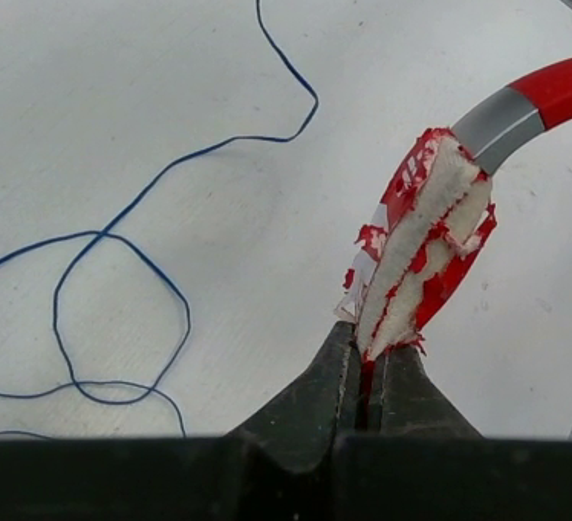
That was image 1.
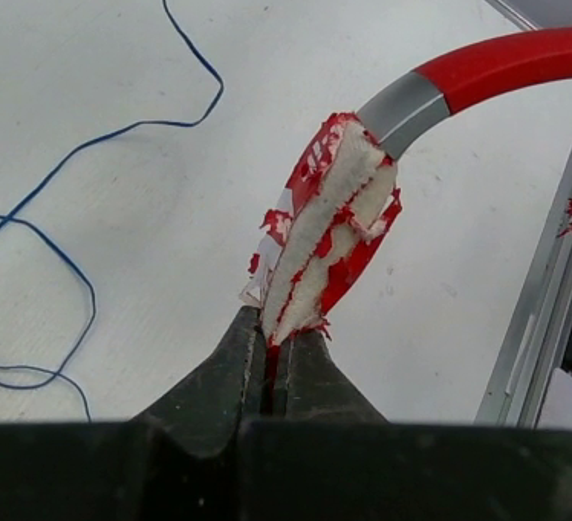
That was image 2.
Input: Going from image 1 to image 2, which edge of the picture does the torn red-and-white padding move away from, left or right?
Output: right
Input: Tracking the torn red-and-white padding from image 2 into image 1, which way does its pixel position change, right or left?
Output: right
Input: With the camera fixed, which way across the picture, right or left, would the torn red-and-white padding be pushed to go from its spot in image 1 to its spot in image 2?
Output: left
